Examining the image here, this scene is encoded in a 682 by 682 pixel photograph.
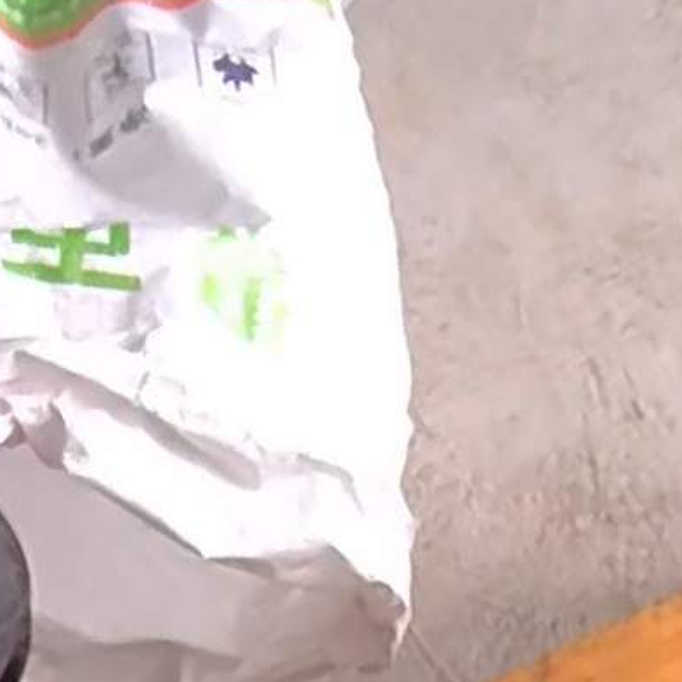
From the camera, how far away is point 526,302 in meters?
1.19

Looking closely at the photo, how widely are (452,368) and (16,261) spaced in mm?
476

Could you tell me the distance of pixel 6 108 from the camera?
0.96 m

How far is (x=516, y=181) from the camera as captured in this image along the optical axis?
1.25 m

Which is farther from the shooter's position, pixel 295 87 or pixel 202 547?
pixel 295 87

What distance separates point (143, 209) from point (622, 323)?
48.2cm

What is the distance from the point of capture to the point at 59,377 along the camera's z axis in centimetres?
67.3

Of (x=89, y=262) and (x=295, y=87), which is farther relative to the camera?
(x=295, y=87)

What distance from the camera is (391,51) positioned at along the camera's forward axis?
50.89 inches

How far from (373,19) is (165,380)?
0.69 metres

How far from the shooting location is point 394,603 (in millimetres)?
799

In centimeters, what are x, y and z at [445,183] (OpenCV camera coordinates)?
(9.1, -13.9, 122.8)

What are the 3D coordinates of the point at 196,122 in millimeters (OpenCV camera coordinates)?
(-102, -153, 949)

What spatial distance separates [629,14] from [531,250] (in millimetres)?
305

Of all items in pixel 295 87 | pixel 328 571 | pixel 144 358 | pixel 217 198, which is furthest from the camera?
pixel 295 87

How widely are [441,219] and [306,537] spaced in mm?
520

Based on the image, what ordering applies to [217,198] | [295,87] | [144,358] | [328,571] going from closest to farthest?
[144,358]
[328,571]
[217,198]
[295,87]

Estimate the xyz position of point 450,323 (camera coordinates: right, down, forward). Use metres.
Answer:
(0.092, -0.013, 1.157)

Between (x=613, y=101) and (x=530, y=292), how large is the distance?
9.25 inches

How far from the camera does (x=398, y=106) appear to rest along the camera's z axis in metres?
1.26

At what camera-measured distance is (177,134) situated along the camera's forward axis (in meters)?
0.92

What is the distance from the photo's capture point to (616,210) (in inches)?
49.15
